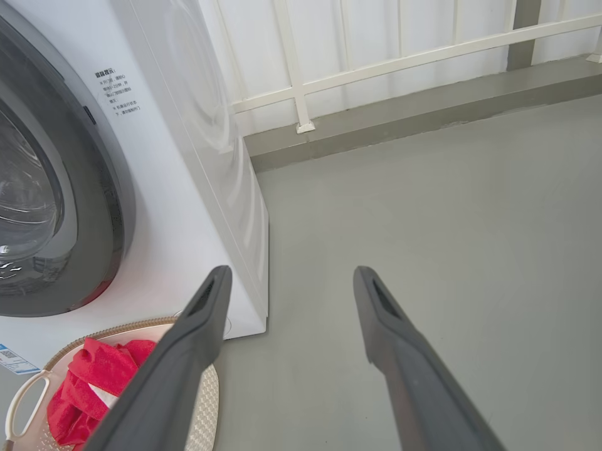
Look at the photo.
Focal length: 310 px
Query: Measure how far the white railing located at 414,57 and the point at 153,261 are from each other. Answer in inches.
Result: 46.0 inches
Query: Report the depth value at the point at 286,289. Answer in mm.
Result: 698 millimeters
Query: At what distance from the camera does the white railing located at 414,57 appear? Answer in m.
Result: 1.151 meters
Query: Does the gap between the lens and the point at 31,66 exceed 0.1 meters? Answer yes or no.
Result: Yes
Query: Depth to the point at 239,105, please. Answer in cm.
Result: 113.7 centimeters
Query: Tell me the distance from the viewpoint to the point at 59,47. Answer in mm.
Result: 290 millimeters
